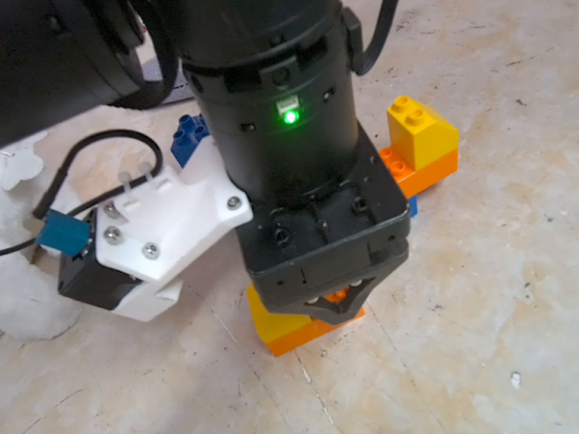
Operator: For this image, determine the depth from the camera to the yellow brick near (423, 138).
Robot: Roughly 24.2cm.
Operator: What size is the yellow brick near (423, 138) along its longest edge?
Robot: Roughly 4.4cm.
